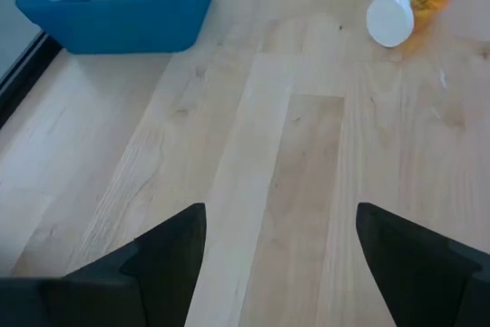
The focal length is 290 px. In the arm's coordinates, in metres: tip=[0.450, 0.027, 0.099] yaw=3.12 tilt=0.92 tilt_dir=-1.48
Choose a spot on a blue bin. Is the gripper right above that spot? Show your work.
Blue bin: pixel (95, 26)
Spot straight below the gripper: (293, 275)
Error right in the picture ≈ -0.187 m
Error up in the picture ≈ 0.243 m
Picture right, in the arm's axes = (cos(yaw), sin(yaw)) = (cos(3.12), sin(3.12)) = (-1.000, 0.022)
Picture up, in the arm's axes = (-sin(yaw), cos(yaw)) = (-0.022, -1.000)
Move = error right × picture right + error up × picture up = -0.187 × (-1.000, 0.022) + 0.243 × (-0.022, -1.000) = (0.182, -0.247) m
Goal = tip + move = (0.450, 0.027) + (0.182, -0.247) = (0.632, -0.220) m
Length of the move = √(0.182² + (-0.247)²) = 0.307 m
Lined up (within 0.02 m)? 0.307 ≥ 0.02, so no
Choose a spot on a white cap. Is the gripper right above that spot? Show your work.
White cap: pixel (400, 22)
Spot straight below the gripper: (293, 275)
Error right in the picture ≈ 0.107 m
Error up in the picture ≈ 0.196 m
Picture right, in the arm's axes = (cos(yaw), sin(yaw)) = (cos(3.12), sin(3.12)) = (-1.000, 0.022)
Picture up, in the arm's axes = (-sin(yaw), cos(yaw)) = (-0.022, -1.000)
Move = error right × picture right + error up × picture up = 0.107 × (-1.000, 0.022) + 0.196 × (-0.022, -1.000) = (-0.111, -0.194) m
Goal = tip + move = (0.450, 0.027) + (-0.111, -0.194) = (0.339, -0.167) m
Length of the move = √((-0.111)² + (-0.194)²) = 0.224 m
Lined up (within 0.02 m)? 0.224 ≥ 0.02, so no
